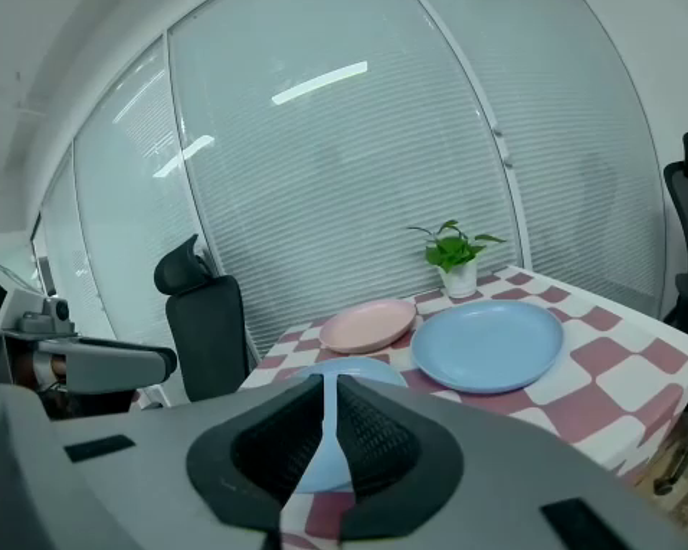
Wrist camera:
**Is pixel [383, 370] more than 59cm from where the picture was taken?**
No

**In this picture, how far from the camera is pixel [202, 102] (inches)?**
Pixel [202, 102] sits about 25.3in away.

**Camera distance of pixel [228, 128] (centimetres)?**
That's 66.3cm.

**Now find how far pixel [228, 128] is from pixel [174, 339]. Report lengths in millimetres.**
Looks like 892mm.

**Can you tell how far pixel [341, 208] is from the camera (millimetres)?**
The depth is 698mm.

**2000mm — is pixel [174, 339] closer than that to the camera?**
Yes

